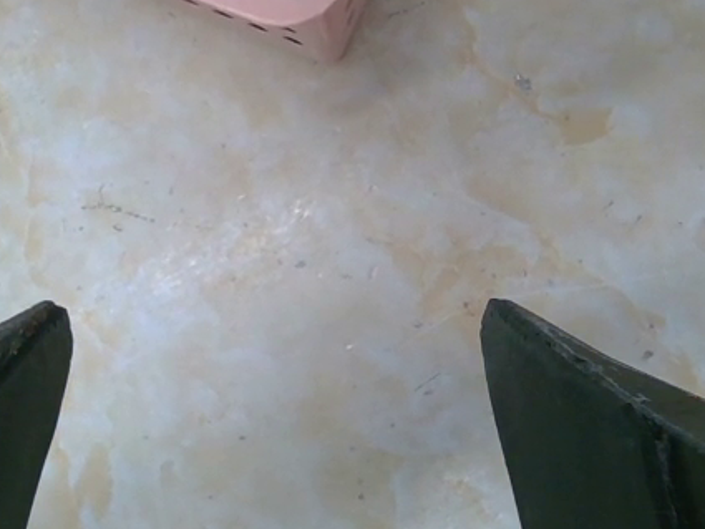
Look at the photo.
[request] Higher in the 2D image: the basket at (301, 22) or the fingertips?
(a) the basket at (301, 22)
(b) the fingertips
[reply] (a) the basket at (301, 22)
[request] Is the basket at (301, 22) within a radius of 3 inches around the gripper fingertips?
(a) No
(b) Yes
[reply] (a) No
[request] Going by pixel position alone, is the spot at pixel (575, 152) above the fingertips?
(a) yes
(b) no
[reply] (a) yes
